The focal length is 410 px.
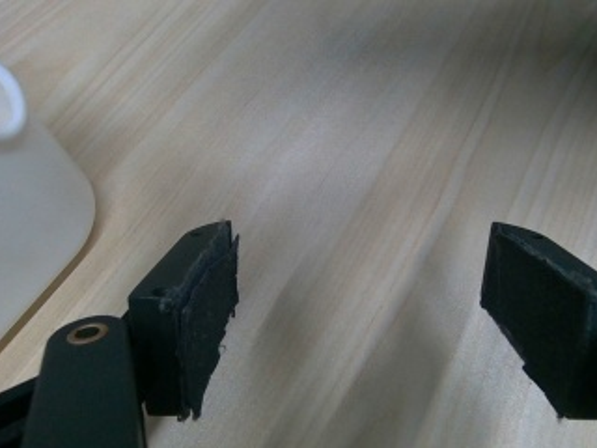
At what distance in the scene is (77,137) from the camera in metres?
0.160

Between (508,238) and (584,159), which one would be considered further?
(584,159)

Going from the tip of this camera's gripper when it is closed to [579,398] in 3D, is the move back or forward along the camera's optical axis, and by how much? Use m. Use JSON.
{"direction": "back", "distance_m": 0.045}

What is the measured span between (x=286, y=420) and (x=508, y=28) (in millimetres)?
178

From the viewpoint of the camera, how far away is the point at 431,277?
0.429 feet

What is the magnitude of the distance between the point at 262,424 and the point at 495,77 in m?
0.155

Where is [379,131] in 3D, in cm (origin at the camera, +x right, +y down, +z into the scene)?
(3.1, -3.5, 15.3)

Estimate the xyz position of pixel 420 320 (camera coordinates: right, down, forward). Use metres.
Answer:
(0.039, 0.030, 0.126)

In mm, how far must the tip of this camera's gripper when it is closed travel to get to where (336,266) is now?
23

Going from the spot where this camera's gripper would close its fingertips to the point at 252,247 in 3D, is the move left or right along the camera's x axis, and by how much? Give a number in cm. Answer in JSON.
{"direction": "left", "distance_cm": 3.2}

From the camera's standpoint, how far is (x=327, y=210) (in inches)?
5.60

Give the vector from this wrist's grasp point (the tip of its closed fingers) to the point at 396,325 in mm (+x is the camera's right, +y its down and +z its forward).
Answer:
(14, 24, 13)

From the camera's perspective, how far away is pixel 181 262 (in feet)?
0.258

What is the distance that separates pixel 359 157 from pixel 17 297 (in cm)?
12.0

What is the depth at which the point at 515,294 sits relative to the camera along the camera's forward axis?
83 mm

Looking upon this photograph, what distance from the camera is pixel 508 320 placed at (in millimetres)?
86

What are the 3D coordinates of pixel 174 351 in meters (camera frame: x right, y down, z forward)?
(-0.020, 0.021, 0.068)

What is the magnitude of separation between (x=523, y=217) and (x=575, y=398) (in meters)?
0.082

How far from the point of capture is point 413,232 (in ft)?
0.450

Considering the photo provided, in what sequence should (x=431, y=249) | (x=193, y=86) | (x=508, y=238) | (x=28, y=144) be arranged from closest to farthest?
1. (x=508, y=238)
2. (x=28, y=144)
3. (x=431, y=249)
4. (x=193, y=86)

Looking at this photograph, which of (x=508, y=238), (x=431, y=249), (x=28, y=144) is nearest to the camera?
(x=508, y=238)

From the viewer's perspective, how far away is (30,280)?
0.432ft

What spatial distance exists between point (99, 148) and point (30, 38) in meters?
0.070

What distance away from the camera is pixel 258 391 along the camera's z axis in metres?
0.121

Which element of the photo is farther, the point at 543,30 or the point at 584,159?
the point at 543,30

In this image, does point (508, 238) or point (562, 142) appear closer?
point (508, 238)

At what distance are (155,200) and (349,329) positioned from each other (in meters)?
0.081
